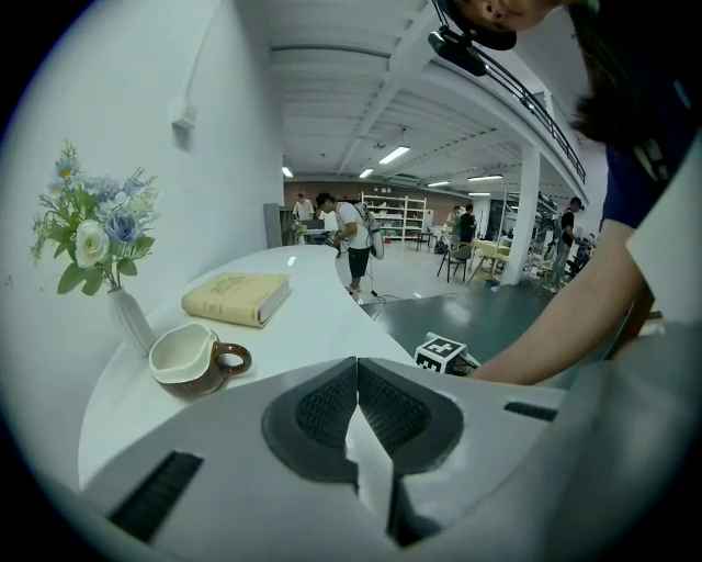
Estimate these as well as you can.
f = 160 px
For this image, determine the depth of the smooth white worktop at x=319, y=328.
29.4 centimetres
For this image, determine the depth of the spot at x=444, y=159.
331.0 centimetres
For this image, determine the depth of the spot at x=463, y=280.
292.2 centimetres
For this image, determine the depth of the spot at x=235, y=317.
27.0 centimetres
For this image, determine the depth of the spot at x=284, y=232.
159.7 centimetres
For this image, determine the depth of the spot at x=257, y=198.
111.5 centimetres
